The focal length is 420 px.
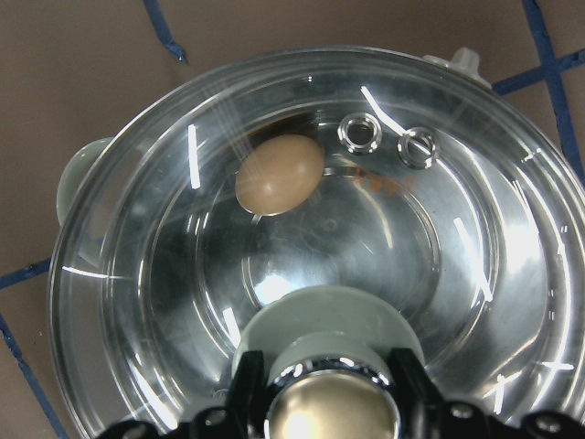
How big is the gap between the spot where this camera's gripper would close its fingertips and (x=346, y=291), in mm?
33

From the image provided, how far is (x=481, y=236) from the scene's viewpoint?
24.5cm

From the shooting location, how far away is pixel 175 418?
0.727ft

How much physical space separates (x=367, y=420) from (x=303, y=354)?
27mm

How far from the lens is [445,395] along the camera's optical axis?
0.848 feet

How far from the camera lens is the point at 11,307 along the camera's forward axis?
36.3cm

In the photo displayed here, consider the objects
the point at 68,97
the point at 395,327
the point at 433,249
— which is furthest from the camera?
the point at 68,97

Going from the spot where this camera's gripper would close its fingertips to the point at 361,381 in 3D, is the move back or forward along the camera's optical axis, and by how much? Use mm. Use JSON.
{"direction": "back", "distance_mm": 31}

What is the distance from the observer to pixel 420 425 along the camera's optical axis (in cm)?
11.9

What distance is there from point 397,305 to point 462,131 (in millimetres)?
135

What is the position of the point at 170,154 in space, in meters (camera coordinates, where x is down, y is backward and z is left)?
(-0.029, -0.196, 0.059)

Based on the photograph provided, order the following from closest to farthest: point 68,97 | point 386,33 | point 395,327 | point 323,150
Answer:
point 395,327 → point 323,150 → point 386,33 → point 68,97

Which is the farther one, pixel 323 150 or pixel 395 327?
pixel 323 150

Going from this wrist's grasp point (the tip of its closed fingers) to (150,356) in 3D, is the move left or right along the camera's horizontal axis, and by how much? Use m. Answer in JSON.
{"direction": "left", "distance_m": 0.089}

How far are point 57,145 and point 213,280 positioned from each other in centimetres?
17.0

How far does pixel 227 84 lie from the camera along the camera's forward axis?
0.603 feet

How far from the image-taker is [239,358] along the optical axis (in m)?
0.158

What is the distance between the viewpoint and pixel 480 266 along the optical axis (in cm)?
25.2

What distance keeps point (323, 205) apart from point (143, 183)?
12.0 centimetres

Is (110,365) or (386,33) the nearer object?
(110,365)

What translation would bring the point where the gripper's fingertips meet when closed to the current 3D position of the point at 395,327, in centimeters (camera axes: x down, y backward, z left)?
(-1.8, 0.0, -2.6)

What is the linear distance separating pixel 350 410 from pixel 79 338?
137mm

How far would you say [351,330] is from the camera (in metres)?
0.156

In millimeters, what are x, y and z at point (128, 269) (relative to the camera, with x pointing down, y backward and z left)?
(26, -213, 86)

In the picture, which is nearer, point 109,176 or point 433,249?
point 109,176

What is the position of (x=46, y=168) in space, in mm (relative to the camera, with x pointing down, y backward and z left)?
(-38, -333, 199)

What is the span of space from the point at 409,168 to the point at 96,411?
0.204m
